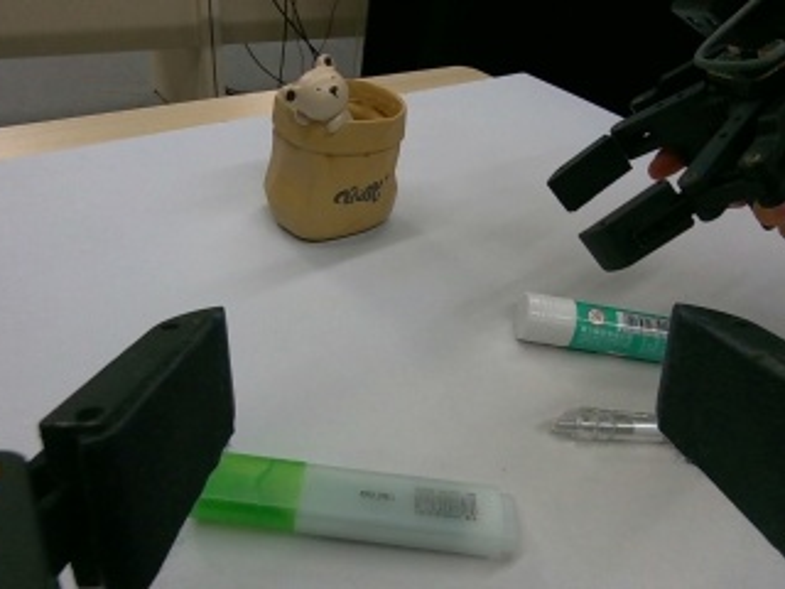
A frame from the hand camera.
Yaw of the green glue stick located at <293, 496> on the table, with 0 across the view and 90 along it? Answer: 4 degrees
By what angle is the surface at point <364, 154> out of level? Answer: 88 degrees
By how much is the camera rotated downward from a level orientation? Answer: 40 degrees
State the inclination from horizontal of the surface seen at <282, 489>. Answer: 4 degrees
